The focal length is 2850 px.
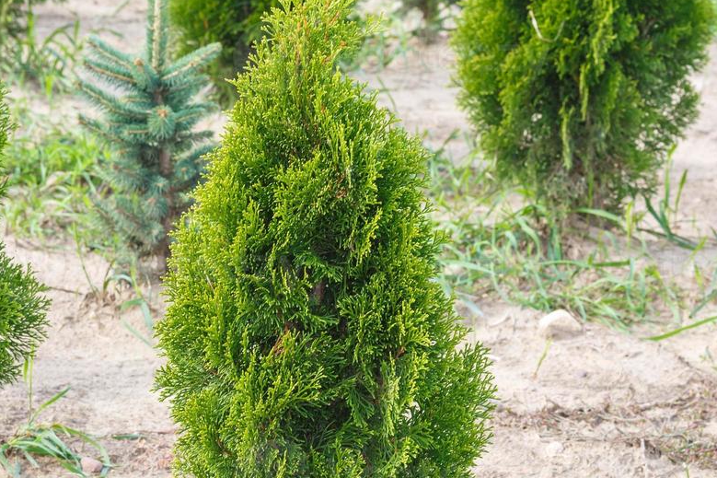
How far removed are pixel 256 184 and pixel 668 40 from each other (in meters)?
5.64

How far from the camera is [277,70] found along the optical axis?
6.07 m

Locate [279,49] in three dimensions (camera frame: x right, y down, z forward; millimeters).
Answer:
(-169, -404, 6078)

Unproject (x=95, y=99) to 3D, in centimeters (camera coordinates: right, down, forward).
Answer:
(-96, -51, 1038)

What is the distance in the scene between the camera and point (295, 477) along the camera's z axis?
6345 millimetres

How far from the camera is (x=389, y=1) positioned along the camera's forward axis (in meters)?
17.4

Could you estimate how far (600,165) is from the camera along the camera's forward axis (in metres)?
12.1

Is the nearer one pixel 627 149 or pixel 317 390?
pixel 317 390

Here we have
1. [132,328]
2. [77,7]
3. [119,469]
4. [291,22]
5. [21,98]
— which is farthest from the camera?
[77,7]

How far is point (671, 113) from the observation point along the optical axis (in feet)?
40.2

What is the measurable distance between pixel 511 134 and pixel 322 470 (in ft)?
18.5

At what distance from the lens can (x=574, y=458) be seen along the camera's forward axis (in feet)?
31.1

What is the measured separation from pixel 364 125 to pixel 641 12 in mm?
5584

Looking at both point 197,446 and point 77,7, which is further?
point 77,7

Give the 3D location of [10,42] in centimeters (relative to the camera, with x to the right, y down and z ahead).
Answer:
(-188, -106, 1538)

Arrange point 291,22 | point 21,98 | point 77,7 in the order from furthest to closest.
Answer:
1. point 77,7
2. point 21,98
3. point 291,22

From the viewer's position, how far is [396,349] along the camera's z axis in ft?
20.3

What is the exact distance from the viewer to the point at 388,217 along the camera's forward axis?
6061 mm

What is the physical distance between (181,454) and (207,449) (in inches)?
16.5

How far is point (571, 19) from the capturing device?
1129 cm

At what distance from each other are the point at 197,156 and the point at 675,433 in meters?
2.02

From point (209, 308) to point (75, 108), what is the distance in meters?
7.19
